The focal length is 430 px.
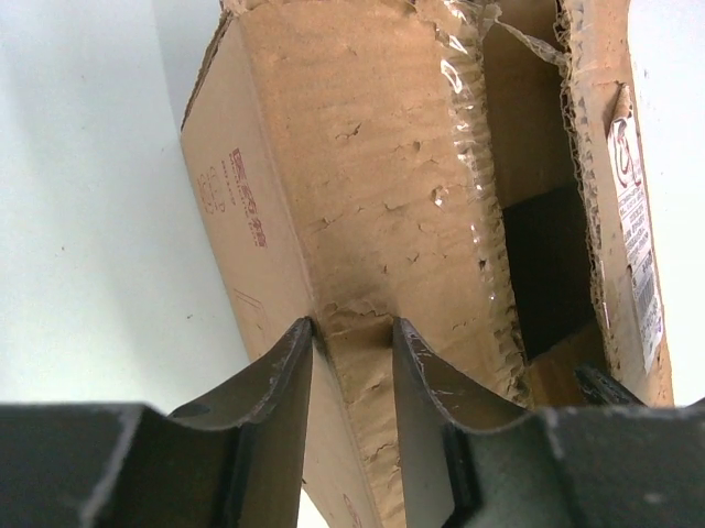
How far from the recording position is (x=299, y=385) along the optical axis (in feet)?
0.348

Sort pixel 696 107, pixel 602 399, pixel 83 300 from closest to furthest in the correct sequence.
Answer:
1. pixel 602 399
2. pixel 83 300
3. pixel 696 107

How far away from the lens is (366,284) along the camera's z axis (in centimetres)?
13.3

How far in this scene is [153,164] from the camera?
0.840ft

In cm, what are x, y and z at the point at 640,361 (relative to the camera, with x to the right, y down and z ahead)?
(13.3, 4.0, 19.4)

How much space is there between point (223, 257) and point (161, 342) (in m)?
0.076

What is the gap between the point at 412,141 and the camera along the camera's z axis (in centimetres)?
13.6

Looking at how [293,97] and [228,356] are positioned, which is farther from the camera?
[228,356]

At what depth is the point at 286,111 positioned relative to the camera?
0.377 feet

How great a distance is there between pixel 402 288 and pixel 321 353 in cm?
3.4

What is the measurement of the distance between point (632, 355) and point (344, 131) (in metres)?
0.163

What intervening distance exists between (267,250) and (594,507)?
5.25 inches

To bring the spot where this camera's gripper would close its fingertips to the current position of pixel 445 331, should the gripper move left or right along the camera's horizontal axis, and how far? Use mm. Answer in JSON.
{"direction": "right", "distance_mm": 36}

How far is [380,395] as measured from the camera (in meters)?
0.142

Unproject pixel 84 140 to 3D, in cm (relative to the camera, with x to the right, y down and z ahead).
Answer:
(-14.9, -7.6, 23.9)

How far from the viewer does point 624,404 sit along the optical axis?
0.508 ft

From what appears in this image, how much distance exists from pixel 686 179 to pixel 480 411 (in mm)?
654

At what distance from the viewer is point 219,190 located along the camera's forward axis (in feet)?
0.621

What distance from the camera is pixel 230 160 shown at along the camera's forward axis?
15.3 cm

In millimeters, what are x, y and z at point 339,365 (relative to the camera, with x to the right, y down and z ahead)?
(-3, 28, 132)

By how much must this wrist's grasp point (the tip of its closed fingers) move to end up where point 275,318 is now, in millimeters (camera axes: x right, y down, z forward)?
(-29, 0, 27)

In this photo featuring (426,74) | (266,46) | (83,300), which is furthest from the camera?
(83,300)

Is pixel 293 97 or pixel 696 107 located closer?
pixel 293 97

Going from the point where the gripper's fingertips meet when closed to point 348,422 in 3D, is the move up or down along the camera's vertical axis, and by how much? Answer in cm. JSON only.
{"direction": "down", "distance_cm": 3.0}

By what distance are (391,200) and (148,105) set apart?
19.3cm

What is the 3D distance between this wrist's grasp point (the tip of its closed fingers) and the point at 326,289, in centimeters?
2.7
